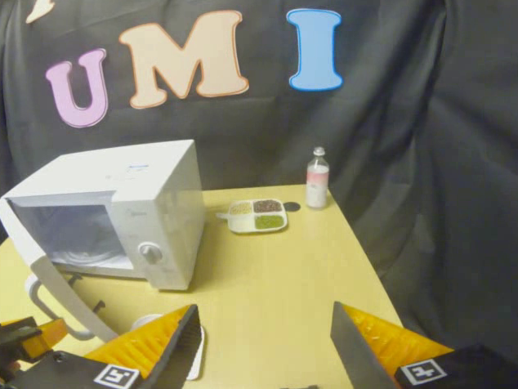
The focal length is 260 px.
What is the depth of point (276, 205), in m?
0.771
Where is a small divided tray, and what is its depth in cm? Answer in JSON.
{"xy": [257, 215], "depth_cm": 73.6}
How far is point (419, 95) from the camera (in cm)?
67.7
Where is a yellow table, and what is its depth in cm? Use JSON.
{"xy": [278, 283], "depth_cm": 52.0}
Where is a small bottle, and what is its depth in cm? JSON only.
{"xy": [317, 178], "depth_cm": 70.2}
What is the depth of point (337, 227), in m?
0.671
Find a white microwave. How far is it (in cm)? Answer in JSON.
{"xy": [122, 215], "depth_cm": 40.2}
